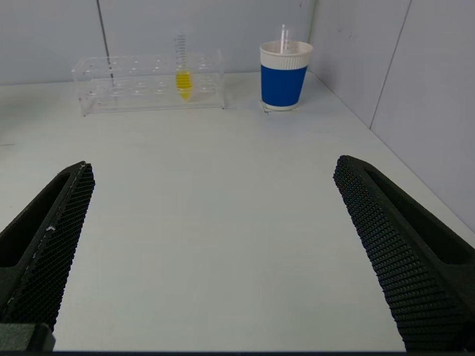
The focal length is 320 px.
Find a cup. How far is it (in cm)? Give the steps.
Pixel: (284, 66)
Edge pixels: (286, 46), (286, 110)
Apparent span = 110 − 46 = 64 px
Actual span ≈ 9.8 cm
Depth = focal length × actual span ÷ apparent span = 320 × 9.8 ÷ 64 = 49.0 cm
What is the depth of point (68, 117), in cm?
52.9
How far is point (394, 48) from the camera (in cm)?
39.4
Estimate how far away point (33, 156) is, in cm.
43.5
